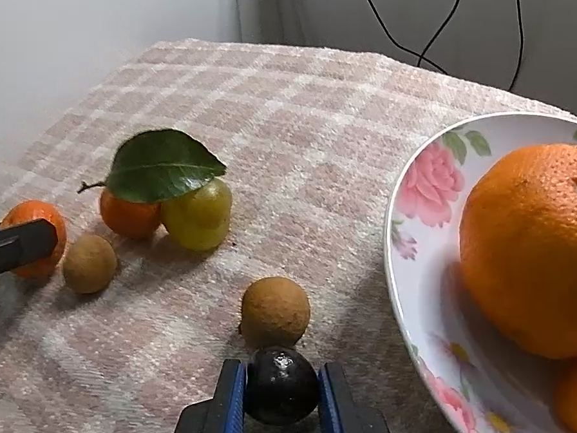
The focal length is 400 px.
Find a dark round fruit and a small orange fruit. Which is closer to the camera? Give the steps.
Dark round fruit: pixel (283, 388), depth ~ 11.5 cm
Small orange fruit: pixel (29, 210), depth ~ 17.0 cm
Depths: 11.5 < 17.0
Answer: dark round fruit
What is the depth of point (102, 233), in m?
0.20
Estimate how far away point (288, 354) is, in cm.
12.2
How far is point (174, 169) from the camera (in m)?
0.16
